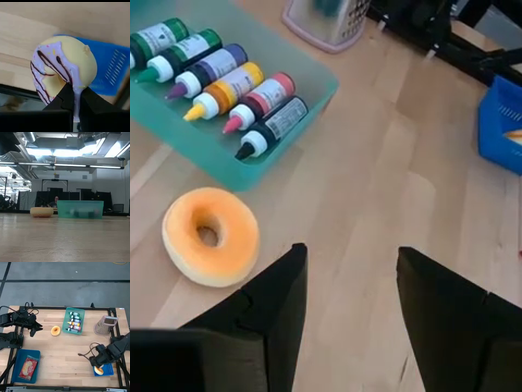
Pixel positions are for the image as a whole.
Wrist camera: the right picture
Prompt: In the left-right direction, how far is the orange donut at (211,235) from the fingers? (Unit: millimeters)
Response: 115 left

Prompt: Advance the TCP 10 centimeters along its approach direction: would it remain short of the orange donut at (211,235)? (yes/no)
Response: yes

